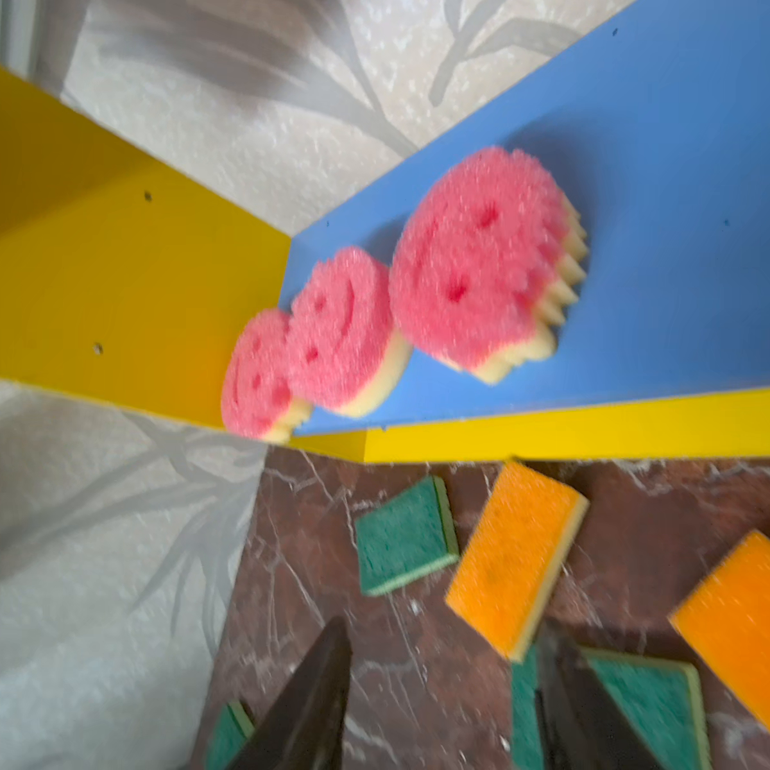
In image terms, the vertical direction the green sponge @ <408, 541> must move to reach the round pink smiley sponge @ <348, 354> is up.
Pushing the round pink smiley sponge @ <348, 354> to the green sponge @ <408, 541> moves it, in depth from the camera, farther
